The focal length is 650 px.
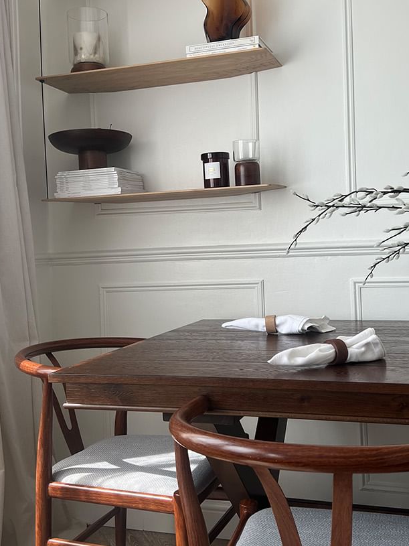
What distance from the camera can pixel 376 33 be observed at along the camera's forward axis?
2.27 m

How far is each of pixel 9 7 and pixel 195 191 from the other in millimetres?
1040

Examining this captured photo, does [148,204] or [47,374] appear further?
[148,204]

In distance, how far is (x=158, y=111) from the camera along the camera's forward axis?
2588 millimetres

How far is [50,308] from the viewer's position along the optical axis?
2.76 metres

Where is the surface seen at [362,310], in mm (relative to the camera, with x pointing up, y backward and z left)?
(-133, -2316, -563)

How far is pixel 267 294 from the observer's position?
2441 millimetres

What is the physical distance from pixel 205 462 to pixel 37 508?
1.62 feet

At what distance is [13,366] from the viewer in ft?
7.64

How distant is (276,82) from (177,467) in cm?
170

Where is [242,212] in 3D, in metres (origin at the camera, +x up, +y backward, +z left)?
(0.23, -2.47, -0.15)

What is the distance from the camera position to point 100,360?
5.31 ft

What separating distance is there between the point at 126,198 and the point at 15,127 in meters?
0.49

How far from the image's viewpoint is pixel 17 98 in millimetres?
2453

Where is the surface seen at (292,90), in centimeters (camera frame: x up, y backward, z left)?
(68, -239, -32)

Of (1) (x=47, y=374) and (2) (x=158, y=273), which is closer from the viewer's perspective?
(1) (x=47, y=374)

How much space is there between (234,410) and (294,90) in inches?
56.2

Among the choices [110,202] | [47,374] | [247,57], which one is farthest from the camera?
[110,202]

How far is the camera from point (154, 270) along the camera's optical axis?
261cm

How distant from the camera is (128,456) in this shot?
6.26ft

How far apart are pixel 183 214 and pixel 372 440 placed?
1092 mm

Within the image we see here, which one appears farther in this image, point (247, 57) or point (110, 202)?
point (110, 202)

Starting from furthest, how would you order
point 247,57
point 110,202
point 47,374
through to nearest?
point 110,202 → point 247,57 → point 47,374
